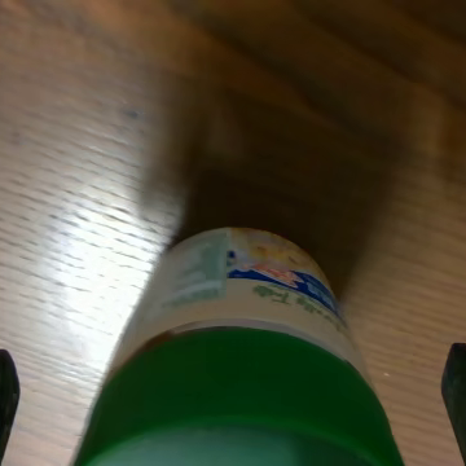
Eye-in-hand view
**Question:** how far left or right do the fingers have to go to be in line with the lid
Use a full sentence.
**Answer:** Measured sideways from the fingers, the position of the lid is 2 millimeters right.

